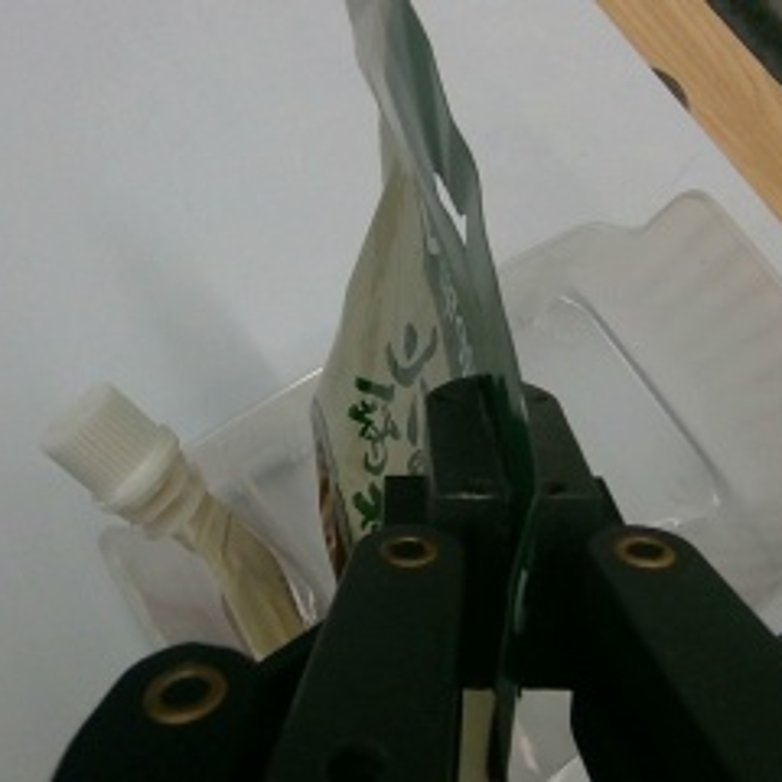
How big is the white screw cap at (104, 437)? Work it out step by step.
Actual span ≈ 1.9 cm
Edge pixels: (71, 404), (154, 486)
Span in the image = sqrt((154 - 71)^2 + (486 - 404)^2) = 117 px
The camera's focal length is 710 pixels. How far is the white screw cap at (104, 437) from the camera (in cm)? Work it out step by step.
Distance = focal length * actual span / span in the image = 710 * 1.9 / 117 = 11.5 cm
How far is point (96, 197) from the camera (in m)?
0.32
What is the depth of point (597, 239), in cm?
29.6
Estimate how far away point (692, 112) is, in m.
0.41
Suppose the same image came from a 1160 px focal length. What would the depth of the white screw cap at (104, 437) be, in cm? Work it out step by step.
Distance = focal length * actual span / span in the image = 1160 * 1.9 / 117 = 18.8 cm
